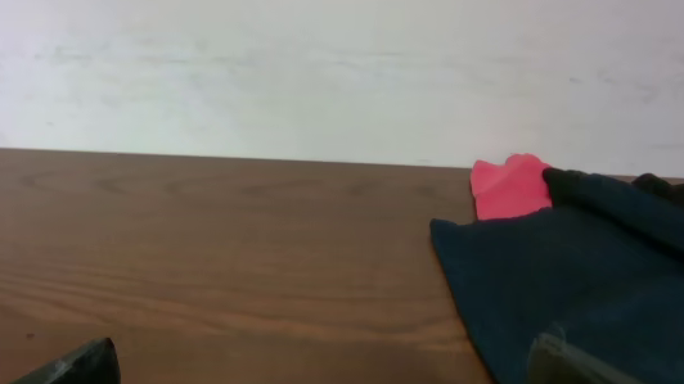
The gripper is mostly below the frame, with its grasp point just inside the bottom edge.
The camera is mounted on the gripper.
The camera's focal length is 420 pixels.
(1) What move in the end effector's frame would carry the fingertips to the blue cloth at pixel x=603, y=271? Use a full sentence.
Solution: The gripper should go 23.7 centimetres to the right, 11.3 centimetres down and 22.6 centimetres forward.
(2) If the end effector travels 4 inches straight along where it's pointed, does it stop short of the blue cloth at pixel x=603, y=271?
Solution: yes
